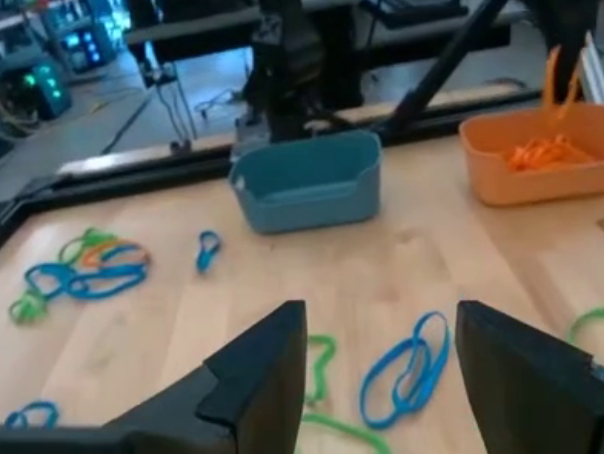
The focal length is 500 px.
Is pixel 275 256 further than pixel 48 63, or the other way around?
pixel 48 63

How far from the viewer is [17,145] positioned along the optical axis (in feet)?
13.493

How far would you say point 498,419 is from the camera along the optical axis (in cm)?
8.4

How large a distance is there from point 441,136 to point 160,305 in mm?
411

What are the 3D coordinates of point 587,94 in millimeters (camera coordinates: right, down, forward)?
(337, -156, 564)

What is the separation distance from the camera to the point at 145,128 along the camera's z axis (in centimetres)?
385.9

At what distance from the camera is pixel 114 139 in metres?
3.750

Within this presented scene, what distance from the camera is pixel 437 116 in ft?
2.194

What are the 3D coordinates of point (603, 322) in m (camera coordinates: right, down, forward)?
(0.207, 0.065, 0.324)

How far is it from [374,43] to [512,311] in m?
0.714

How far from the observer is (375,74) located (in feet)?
3.249

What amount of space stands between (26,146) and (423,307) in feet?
14.191

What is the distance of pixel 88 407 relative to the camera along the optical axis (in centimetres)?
36.3

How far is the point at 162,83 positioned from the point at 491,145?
0.767 m

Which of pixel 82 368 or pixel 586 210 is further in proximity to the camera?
pixel 586 210

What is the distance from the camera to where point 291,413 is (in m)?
0.085

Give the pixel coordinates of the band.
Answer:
[555, 82]

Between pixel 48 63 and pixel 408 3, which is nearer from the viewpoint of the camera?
pixel 408 3
